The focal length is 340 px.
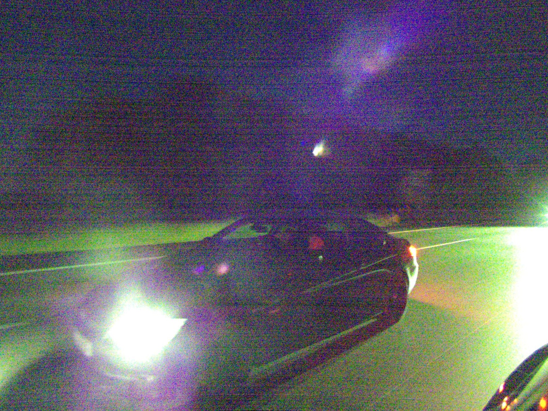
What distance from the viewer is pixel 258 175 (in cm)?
2842

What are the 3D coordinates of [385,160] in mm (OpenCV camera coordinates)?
(14681, -5771, 46104)

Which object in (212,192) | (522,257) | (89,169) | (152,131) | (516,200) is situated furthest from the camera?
(516,200)

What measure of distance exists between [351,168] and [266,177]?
10230 millimetres

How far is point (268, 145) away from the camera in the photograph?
28.8m

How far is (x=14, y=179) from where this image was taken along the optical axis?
2131 centimetres

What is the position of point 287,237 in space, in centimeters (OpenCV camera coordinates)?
(21, 47, 526)

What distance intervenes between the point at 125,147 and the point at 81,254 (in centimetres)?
1362

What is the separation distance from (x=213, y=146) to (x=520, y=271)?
21358 millimetres

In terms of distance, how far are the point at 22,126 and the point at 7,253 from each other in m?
17.6

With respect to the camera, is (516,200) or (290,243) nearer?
(290,243)

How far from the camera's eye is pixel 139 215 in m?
21.7

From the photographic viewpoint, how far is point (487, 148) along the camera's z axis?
79.4 meters

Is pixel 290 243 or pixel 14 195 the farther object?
pixel 14 195

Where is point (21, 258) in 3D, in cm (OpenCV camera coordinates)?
(-705, 141, 905)

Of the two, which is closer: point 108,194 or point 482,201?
point 108,194

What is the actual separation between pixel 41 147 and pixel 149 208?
8064 millimetres

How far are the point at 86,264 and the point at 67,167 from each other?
16486mm

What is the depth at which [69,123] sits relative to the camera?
2042 cm

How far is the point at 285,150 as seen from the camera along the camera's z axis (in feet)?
107

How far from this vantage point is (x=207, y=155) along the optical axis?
2359cm

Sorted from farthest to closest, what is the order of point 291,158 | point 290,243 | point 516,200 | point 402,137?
point 516,200 → point 402,137 → point 291,158 → point 290,243

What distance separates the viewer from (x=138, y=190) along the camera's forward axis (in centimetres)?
2237
